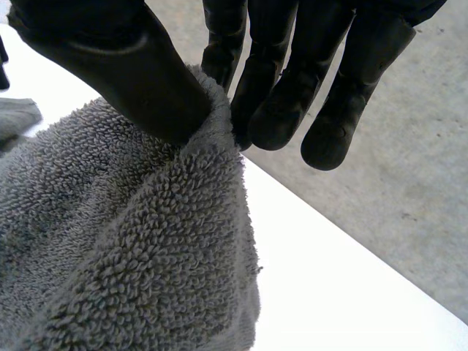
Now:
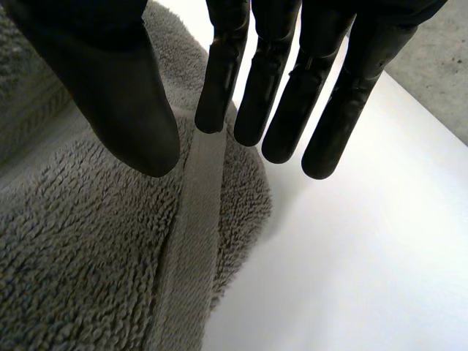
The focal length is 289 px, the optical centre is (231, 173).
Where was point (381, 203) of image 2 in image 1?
[273, 288]
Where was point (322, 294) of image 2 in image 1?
out of view
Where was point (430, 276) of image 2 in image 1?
[314, 339]
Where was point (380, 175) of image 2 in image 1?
[271, 265]
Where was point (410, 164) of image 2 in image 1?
[293, 251]
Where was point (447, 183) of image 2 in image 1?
[322, 259]
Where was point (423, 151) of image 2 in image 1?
[302, 237]
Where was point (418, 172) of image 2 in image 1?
[299, 256]
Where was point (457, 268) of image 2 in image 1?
[334, 326]
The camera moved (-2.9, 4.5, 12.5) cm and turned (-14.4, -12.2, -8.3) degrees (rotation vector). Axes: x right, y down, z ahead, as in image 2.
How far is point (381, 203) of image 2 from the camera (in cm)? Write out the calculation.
Same point in image 1: (273, 288)
Lens distortion: small
Without the rotation = (273, 288) rotated by (14.4, 12.2, 8.3) degrees = (322, 222)
Shift in x = 322 − 381 = -59 px
Pixels from centre = 322 − 231 = 91 px
Depth = (focal length × move right − pixels from centre × move ahead) / shift = (289 × (-2.9) − 91 × 12.5) / (-59) = (-838.1 − 1137.5) / (-59) = -1975.6 / (-59) = 33.5 cm
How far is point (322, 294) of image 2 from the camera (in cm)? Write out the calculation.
Same point in image 1: out of view, so can't triangulate
Estimated depth ≈ 25.0 cm
